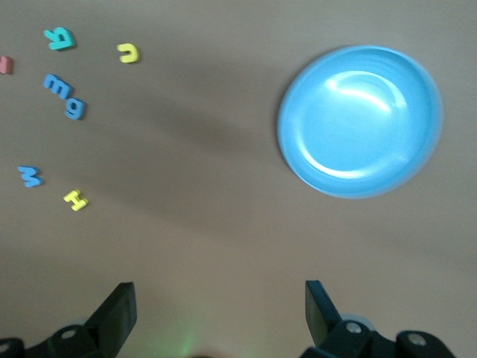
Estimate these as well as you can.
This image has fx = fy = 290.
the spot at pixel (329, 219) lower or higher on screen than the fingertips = higher
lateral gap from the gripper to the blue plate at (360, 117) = right: 17 centimetres
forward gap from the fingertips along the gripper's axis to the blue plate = 23 centimetres
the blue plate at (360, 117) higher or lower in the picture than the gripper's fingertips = higher
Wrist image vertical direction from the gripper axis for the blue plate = up
